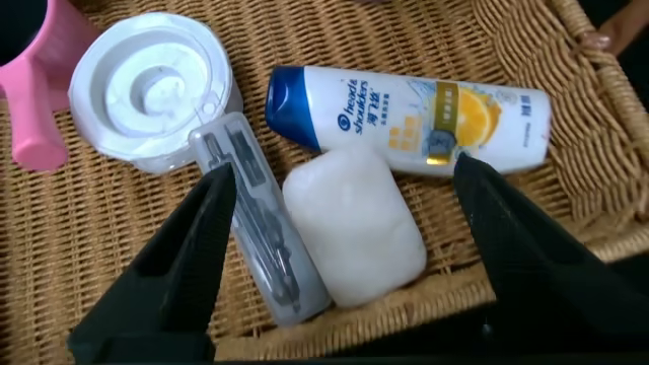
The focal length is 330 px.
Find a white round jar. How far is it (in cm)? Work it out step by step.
Pixel: (151, 86)
Edge pixels: (97, 148), (211, 32)
Size in the image = √((211 - 97)² + (148 - 32)²) = 163 px
Real size ≈ 10.1 cm
Depth = focal length × real size / size in the image = 330 × 10.1 / 163 = 20.4 cm
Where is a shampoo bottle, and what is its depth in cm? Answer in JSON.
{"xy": [406, 112], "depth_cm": 18.8}
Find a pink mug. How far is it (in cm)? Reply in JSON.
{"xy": [29, 112], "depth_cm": 17.3}
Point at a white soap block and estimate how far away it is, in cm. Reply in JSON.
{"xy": [355, 228], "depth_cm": 17.9}
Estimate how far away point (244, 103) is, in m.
0.24
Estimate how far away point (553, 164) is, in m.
0.21
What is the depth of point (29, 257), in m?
0.22
